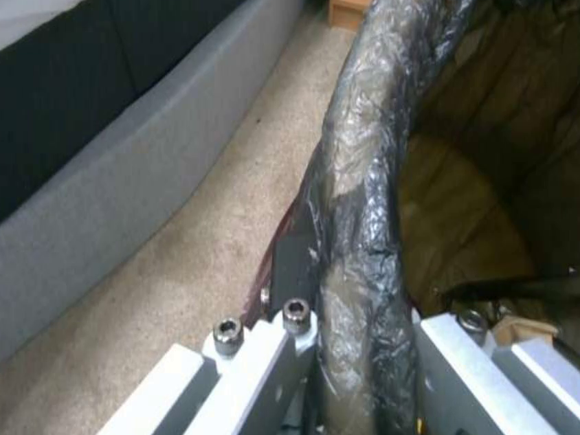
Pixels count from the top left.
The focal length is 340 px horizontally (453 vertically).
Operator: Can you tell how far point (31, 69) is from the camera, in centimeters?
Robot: 35.7
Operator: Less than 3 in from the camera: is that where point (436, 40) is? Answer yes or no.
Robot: no
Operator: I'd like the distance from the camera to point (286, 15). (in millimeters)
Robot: 910
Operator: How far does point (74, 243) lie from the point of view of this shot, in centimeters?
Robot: 48.1
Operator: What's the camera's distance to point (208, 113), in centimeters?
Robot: 64.0
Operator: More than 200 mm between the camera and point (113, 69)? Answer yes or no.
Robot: yes
